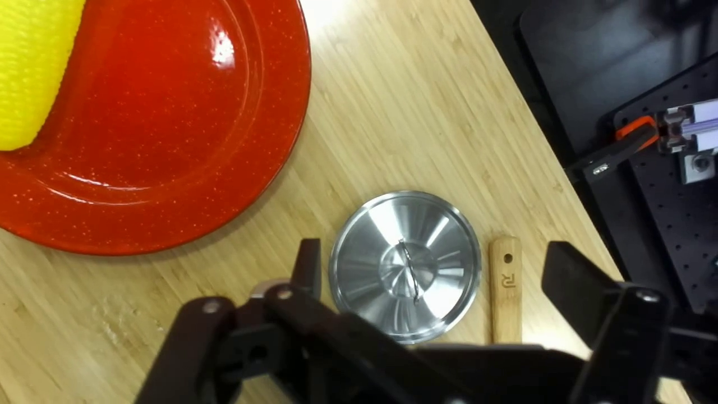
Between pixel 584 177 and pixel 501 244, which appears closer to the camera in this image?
pixel 501 244

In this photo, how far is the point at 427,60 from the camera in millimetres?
318

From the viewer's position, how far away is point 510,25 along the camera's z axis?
0.416m

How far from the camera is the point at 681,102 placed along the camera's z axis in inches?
16.90

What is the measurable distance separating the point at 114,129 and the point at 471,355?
0.292m

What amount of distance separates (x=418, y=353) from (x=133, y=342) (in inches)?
11.58

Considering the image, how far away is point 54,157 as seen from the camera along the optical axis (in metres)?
0.285

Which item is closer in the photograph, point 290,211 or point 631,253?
point 290,211

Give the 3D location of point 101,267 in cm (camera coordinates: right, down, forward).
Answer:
(-18.8, 4.6, 30.1)

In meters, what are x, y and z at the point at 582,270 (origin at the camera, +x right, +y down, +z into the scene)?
(0.073, 0.022, 0.134)

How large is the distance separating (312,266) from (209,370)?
0.053 metres

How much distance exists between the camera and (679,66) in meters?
0.434

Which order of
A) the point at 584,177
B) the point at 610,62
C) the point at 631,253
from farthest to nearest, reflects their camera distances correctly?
the point at 631,253 → the point at 610,62 → the point at 584,177

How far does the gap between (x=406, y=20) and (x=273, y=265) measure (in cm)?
21.3

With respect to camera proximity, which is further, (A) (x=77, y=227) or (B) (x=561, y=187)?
(B) (x=561, y=187)

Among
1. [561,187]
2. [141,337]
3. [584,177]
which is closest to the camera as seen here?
[141,337]

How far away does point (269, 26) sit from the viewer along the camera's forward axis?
11.21 inches

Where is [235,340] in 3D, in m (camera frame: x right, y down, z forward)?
(-0.032, 0.035, 0.107)

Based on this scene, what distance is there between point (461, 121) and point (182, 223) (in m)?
0.222

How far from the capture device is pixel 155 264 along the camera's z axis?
306 millimetres

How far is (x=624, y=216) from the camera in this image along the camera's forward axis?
0.452 meters

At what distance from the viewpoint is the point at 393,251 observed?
322mm

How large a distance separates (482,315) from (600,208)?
8.38 inches
